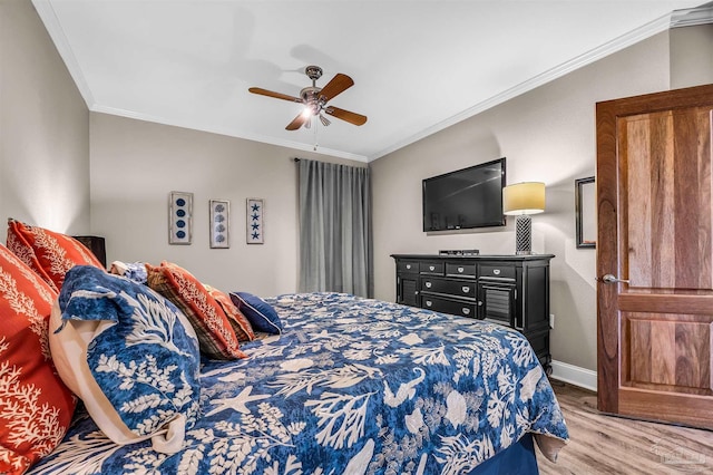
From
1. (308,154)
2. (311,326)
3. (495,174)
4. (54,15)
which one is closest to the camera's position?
(311,326)

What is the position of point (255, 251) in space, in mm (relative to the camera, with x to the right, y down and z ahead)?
(-1318, 182, 4230)

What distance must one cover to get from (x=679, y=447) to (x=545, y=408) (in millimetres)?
1124

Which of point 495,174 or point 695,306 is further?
point 495,174

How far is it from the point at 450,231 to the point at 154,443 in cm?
358

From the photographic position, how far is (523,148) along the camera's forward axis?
122 inches

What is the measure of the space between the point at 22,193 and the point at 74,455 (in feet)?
6.16

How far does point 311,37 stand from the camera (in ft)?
7.73

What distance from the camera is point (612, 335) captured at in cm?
214

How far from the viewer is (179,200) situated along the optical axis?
376cm

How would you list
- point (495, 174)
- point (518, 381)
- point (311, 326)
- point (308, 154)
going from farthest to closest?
point (308, 154), point (495, 174), point (311, 326), point (518, 381)

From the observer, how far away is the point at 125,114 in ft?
11.4

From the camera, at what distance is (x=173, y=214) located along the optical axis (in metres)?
3.72

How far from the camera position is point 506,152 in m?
3.24

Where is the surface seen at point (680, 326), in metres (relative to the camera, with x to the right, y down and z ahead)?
(2.01, 0.55, 2.01)

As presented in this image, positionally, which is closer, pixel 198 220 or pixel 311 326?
pixel 311 326

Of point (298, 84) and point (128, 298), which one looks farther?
point (298, 84)

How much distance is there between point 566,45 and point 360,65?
1596 millimetres

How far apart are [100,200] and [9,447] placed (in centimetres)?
354

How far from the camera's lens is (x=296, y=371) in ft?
3.53

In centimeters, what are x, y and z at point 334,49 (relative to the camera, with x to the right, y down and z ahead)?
(-17, -145, 250)

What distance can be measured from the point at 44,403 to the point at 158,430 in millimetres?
233

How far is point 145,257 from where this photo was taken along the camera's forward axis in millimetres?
3582
